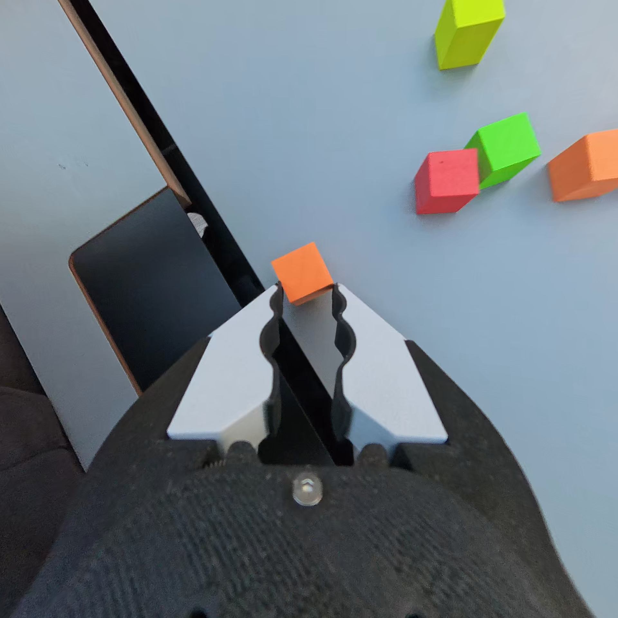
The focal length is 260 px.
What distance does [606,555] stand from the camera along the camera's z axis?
149 millimetres

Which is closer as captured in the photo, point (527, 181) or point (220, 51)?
point (527, 181)

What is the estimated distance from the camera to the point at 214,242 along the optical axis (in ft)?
0.614

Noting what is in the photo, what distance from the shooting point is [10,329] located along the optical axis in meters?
0.198

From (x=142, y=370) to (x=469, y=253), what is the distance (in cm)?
23.4

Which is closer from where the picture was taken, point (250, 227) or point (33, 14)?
point (250, 227)

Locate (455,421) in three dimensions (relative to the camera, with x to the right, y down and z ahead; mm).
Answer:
(37, 29, 66)

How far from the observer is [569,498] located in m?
0.152

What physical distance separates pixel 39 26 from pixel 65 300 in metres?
0.216

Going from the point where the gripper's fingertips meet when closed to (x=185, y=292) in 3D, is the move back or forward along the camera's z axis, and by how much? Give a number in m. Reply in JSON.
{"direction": "forward", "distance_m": 0.030}

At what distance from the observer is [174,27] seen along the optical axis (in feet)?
0.624

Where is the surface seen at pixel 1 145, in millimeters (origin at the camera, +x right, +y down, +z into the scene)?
(-239, -127, 202)

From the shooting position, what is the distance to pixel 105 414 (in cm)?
18.5

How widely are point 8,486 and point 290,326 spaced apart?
171mm

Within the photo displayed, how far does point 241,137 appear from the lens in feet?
0.598

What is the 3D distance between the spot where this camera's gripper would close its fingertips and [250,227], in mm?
64

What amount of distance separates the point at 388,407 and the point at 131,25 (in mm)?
309

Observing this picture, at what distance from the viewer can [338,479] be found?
5.1 cm

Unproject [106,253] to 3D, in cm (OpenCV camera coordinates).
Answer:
(-14.8, -4.1, 19.0)

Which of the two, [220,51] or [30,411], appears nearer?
[30,411]

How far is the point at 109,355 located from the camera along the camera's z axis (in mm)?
187

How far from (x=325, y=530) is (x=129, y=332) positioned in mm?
194

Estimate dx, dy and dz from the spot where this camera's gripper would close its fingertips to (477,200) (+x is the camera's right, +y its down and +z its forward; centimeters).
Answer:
(10.7, -5.5, 1.2)

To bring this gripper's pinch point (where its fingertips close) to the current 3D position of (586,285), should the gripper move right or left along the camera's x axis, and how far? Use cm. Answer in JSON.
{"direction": "right", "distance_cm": 16.7}

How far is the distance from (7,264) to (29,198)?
53mm
